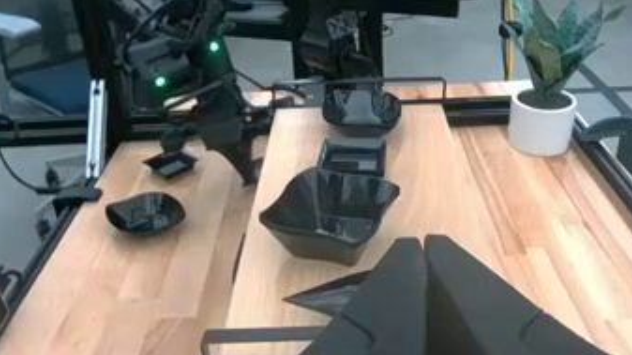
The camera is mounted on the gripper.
[INFO] the spot at pixel <542, 186> z distance from camera: 81.3 centimetres
[INFO] the spot at pixel <0, 83> vs the spot at pixel <242, 15> nearer: the spot at pixel <242, 15>
[INFO] closest to lens, the spot at pixel <619, 192> or the spot at pixel <75, 346>: the spot at pixel <75, 346>
[INFO] camera-to-spot at pixel <94, 200> distance: 85.4 centimetres
[INFO] real distance the spot at pixel <242, 15> to the spot at pixel <439, 216>: 98.5 centimetres
[INFO] depth of the spot at pixel <439, 216>: 51.3 centimetres
